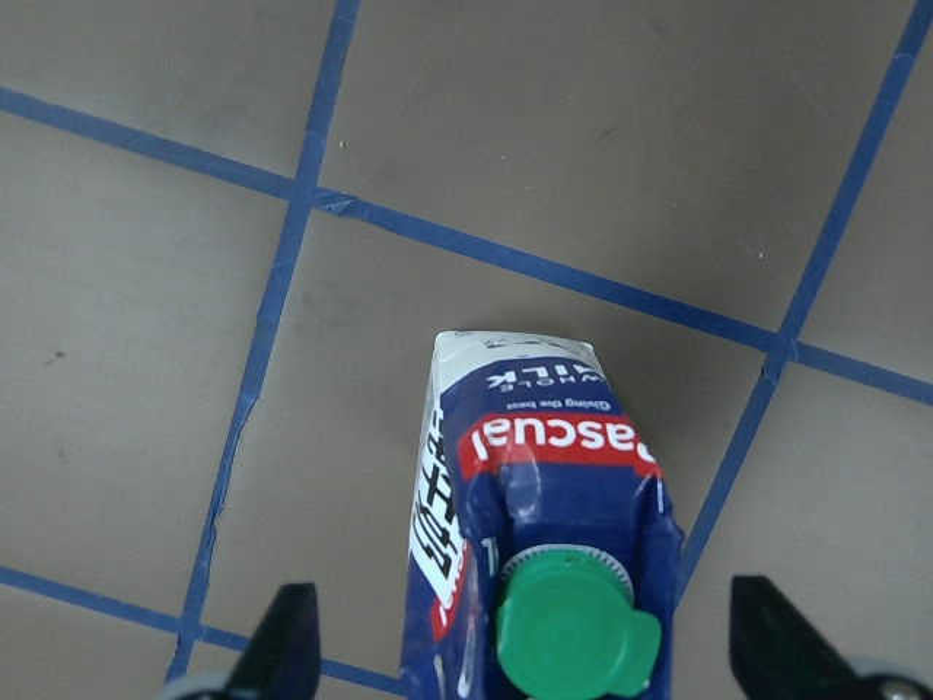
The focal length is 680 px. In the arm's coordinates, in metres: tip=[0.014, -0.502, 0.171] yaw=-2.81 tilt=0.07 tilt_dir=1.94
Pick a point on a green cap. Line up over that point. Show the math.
Green cap: pixel (572, 642)
Spot straight below the gripper: (519, 596)
Gap right in the image ≈ 0.009 m
Gap up in the image ≈ 0.000 m
Image right, in the arm's axes = (cos(yaw), sin(yaw)) = (cos(-2.81), sin(-2.81)) = (-0.946, -0.326)
Image up, in the arm's axes = (-sin(yaw), cos(yaw)) = (0.326, -0.946)
Move = gap right · image right + gap up · image up = 0.009 · (-0.946, -0.326) + 0.000 · (0.326, -0.946) = (-0.009, -0.003) m
Goal = tip + move = (0.014, -0.502) + (-0.009, -0.003) = (0.005, -0.505) m
Distance to move = √((-0.009)² + (-0.003)²) = 0.009 m
Already lined up (within 0.02 m)? 0.009 < 0.02, so yes
